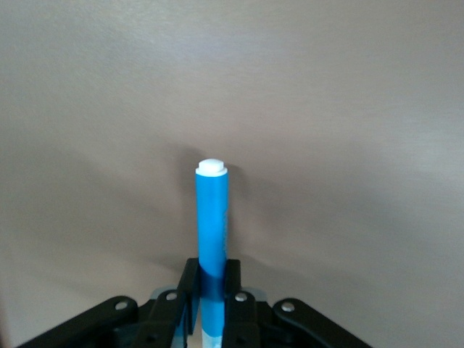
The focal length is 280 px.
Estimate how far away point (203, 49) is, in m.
0.14
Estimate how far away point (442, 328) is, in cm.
17.1
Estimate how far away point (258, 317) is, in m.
0.11
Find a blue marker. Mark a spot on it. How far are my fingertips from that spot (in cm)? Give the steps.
Where the fingertips would meet: at (215, 277), depth ≈ 16.4 cm
Blue marker: at (212, 173), depth ≈ 12.3 cm
Forward = object depth − fingertip depth = 12.3 − 16.4 = -4.1 cm
Right of the fingertips ≈ 0.1 cm
Down from the fingertips ≈ -6.0 cm
Distance = √(forward² + right² + down²) = √((-4.1)² + 0.1² + (-6.0)²) = 7.3 cm
